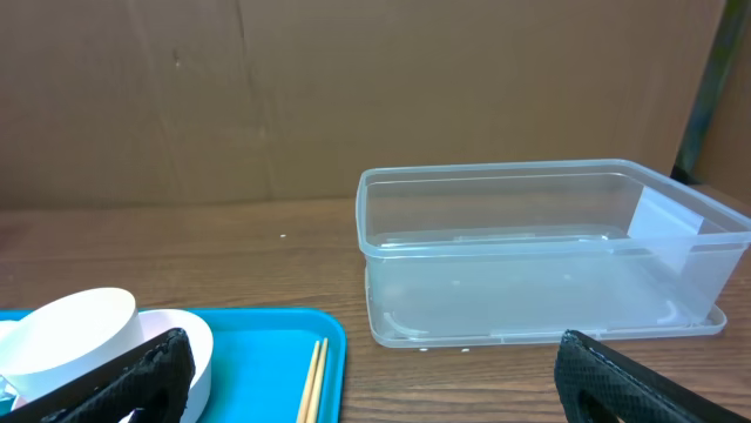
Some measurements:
tool tip to the white cup at (76, 333) (millimetres) = 243
